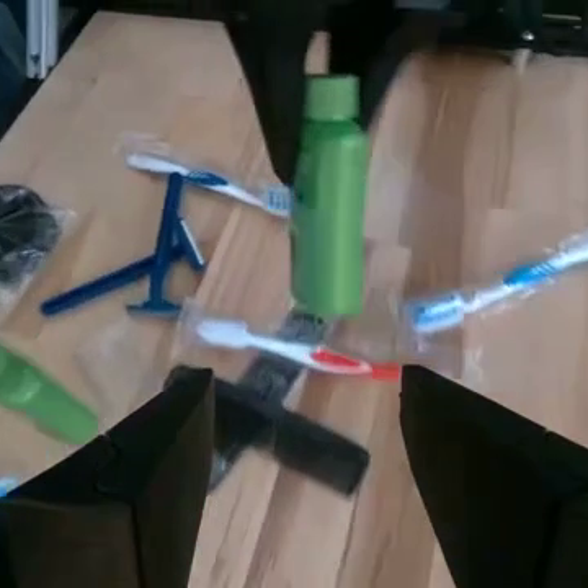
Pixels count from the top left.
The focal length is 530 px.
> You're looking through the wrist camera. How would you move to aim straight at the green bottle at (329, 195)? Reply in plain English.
The end effector points straight at the green bottle at (329, 195) after shifting 15 millimetres right and 18 millimetres up.
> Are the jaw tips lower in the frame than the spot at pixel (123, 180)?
Yes.
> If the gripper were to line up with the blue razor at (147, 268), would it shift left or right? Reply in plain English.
Measured against the claw, the blue razor at (147, 268) lies left.
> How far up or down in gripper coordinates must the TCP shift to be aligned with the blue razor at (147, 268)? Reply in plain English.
The up/down offset of the blue razor at (147, 268) from the tool axis, in gripper coordinates, is 56 millimetres down.
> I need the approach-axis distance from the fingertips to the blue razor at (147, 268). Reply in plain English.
The approach-axis offset between the TCP and the blue razor at (147, 268) is 252 millimetres.
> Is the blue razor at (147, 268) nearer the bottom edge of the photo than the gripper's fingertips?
No.
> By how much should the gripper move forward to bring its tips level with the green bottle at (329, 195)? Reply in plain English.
The axial distance from the jaws to the green bottle at (329, 195) is 115 millimetres.
